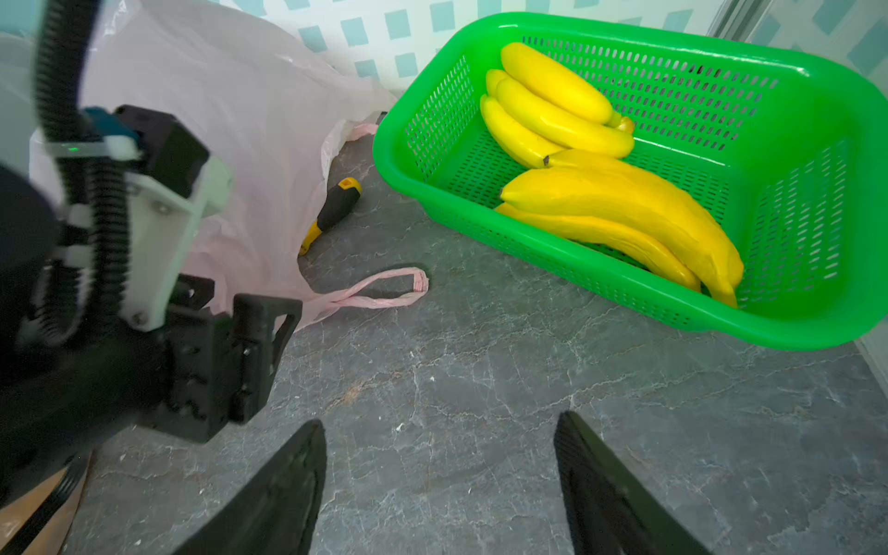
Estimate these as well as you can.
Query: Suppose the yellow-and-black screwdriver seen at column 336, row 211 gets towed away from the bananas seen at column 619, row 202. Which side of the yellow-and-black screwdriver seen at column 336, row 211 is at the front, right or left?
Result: left
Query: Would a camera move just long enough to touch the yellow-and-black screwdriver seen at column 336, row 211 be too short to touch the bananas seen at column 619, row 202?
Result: no
